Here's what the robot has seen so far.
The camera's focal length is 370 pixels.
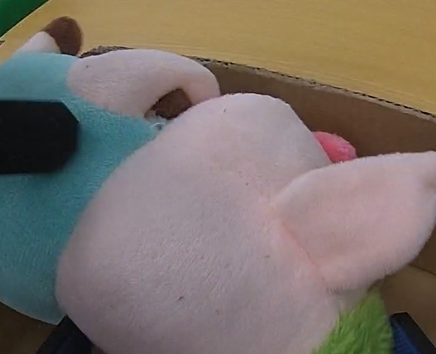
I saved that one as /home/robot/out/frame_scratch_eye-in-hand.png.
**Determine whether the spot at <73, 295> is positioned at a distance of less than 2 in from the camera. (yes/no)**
no

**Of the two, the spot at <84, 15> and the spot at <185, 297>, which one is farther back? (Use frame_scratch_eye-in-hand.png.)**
the spot at <84, 15>

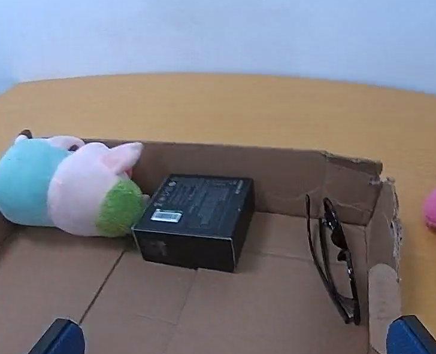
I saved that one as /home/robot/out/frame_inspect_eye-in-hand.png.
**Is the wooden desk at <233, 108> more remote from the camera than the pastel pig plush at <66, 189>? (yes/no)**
yes

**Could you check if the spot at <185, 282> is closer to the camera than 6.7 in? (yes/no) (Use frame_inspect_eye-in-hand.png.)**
no

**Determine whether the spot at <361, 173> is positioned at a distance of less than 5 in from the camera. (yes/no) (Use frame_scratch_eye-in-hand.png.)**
yes

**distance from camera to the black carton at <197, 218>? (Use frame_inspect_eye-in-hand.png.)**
13.7 in

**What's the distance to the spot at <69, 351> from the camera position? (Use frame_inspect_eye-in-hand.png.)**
3.7 in

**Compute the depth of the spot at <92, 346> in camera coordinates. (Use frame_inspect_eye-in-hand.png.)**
11.1 in

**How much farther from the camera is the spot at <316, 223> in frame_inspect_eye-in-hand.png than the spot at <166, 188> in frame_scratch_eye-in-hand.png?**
12.4 in

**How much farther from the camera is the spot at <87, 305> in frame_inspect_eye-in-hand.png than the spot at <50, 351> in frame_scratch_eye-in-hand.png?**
9.4 in

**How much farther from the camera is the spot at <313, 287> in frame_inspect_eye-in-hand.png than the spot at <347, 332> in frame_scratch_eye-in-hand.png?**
9.7 in

